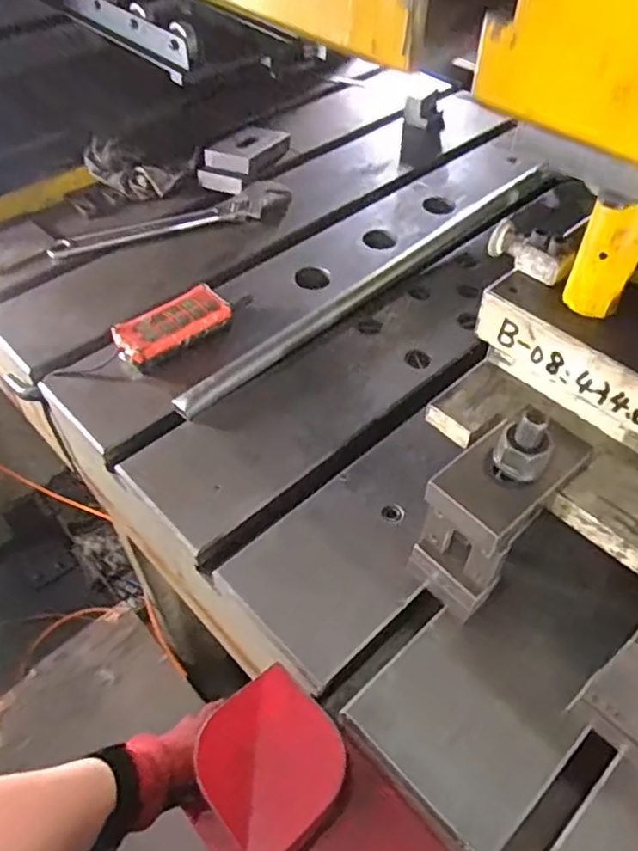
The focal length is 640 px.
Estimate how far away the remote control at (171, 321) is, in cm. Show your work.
Edges: (117, 353), (226, 301)
True span across the view ≈ 17.0 cm
Span in the image = √((226 − 117)² + (353 − 301)²) = 121 px
Distance = focal length × true span ÷ span in the image = 640 × 17.0 ÷ 121 = 89.9 cm
